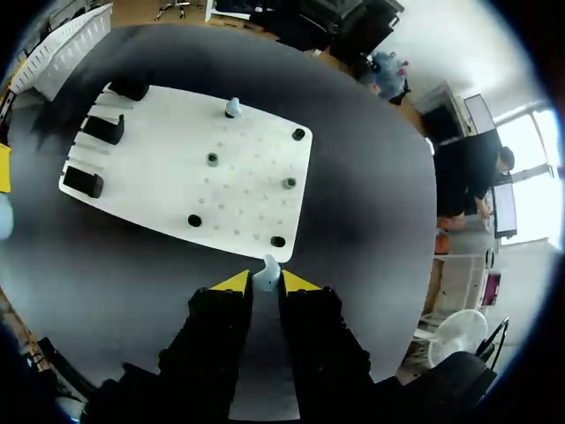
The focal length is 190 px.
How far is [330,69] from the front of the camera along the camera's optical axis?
262 millimetres

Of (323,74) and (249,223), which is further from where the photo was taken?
(323,74)

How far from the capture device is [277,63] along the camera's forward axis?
0.747 feet

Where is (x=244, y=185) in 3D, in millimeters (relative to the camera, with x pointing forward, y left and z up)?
(182, 27, 20)

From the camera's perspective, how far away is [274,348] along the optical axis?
0.564 ft

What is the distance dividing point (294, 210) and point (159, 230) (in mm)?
137

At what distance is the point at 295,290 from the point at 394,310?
0.941ft

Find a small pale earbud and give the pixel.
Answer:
[267,271]

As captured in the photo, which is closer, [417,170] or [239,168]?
[239,168]

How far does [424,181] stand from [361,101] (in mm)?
222

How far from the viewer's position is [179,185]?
16.3cm

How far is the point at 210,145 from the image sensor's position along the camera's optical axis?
0.578 ft

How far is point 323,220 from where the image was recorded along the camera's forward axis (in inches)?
8.27

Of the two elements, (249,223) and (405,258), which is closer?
(249,223)

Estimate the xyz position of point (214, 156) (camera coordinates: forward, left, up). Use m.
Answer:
(0.166, 0.053, 0.046)

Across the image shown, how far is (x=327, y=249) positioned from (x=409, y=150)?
0.960ft

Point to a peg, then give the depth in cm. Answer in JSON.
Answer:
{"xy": [231, 108], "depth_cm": 15.5}

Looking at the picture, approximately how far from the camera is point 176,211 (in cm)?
15.9

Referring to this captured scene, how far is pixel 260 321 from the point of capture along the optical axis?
0.569 feet
